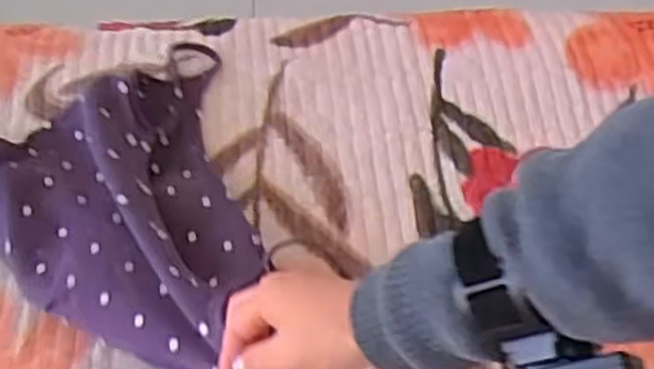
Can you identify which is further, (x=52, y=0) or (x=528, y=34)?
(x=52, y=0)

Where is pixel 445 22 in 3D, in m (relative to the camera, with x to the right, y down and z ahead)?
(0.112, -0.153, 0.825)

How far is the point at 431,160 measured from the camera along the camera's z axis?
28.27 inches

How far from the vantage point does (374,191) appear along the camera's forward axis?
0.699 meters

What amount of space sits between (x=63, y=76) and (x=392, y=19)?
30.5 cm

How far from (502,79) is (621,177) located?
437 millimetres

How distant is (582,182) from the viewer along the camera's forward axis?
0.364m

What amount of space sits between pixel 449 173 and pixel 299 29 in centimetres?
20.5

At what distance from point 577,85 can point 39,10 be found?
1311mm

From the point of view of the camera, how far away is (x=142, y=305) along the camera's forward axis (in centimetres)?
56.9

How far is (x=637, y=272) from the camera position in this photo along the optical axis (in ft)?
1.129

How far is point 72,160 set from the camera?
678 millimetres

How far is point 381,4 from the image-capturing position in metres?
1.904

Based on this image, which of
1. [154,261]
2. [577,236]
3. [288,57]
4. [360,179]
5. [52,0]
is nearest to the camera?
[577,236]

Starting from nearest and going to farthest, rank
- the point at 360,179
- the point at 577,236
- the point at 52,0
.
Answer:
1. the point at 577,236
2. the point at 360,179
3. the point at 52,0

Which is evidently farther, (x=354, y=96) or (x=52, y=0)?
(x=52, y=0)

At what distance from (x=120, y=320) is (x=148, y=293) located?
25mm

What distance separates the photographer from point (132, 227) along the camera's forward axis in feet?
1.985

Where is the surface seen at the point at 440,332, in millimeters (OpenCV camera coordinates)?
(54, 70, 413)

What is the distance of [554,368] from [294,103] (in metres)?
0.408

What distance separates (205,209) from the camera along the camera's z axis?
63.6 centimetres

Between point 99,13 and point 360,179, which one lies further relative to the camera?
point 99,13

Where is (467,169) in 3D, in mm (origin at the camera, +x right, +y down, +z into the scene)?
(114, -12, 710)
